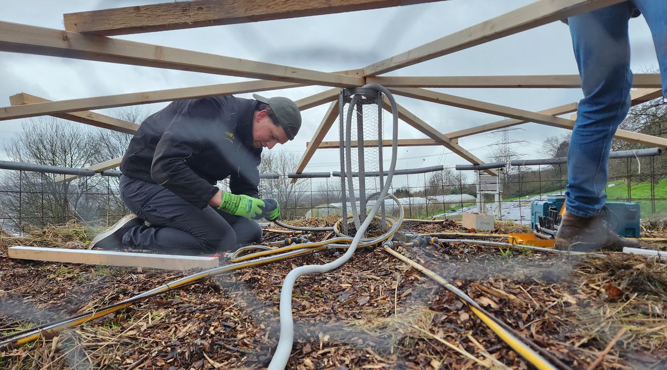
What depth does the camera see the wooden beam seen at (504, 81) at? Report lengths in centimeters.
Roughly 153.8 cm.
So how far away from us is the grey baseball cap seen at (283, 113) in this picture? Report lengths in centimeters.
Looks like 169.0 cm.
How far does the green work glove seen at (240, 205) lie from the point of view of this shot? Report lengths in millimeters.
The camera is 1690 mm from the green work glove seen at (240, 205).
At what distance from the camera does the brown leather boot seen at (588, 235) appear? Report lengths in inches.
Roughly 49.5 in from the viewpoint.
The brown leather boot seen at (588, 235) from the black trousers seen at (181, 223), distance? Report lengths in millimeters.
Approximately 1575 mm.
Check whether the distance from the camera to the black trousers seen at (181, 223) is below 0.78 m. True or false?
False
